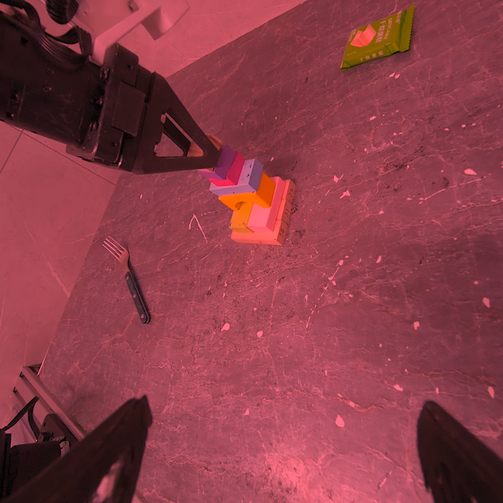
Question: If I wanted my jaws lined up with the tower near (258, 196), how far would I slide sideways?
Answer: 0.9 inches to the left.

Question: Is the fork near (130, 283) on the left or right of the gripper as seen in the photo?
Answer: Left.

